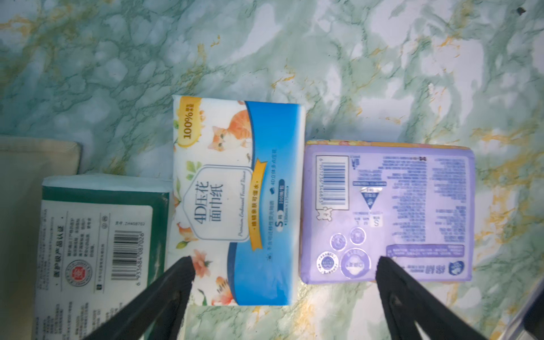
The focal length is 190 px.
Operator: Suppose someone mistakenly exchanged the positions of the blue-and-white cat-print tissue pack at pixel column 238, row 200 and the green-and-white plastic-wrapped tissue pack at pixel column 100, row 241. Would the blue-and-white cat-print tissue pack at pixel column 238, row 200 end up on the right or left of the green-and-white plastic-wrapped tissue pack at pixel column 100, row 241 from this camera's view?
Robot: Left
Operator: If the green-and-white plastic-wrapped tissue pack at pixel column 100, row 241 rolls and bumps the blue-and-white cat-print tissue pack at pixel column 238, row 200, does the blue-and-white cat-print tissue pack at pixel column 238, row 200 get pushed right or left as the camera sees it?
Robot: Right
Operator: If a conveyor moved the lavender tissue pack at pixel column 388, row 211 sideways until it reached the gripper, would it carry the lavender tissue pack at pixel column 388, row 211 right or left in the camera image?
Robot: Left
